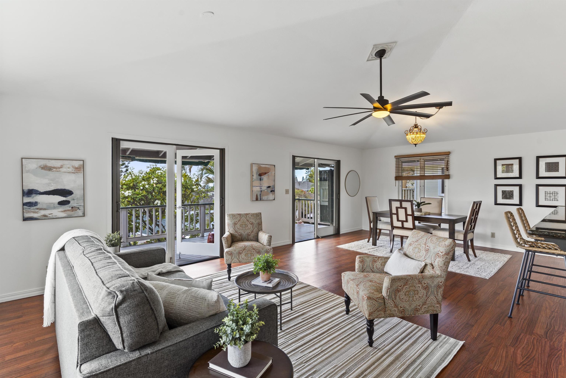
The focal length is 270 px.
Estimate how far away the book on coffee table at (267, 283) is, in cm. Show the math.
Edge pixels: (252, 280), (278, 283)
Actual size ≈ 24.0 cm
Size in pixels = √((278 - 252)² + (283 - 280)²) = 26 px
Depth = focal length × actual size / size in pixels = 270 × 24.0 / 26 = 249.2 cm
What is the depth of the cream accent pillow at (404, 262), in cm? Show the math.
Edge pixels: (389, 257), (421, 272)
Actual size ≈ 31.2 cm
Size in pixels = √((421 - 389)² + (272 - 257)²) = 35 px
Depth = focal length × actual size / size in pixels = 270 × 31.2 / 35 = 240.7 cm
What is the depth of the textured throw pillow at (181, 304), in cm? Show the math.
Edge pixels: (146, 281), (226, 309)
Actual size ≈ 42.7 cm
Size in pixels = √((226 - 146)² + (309 - 281)²) = 85 px
Depth = focal length × actual size / size in pixels = 270 × 42.7 / 85 = 135.6 cm
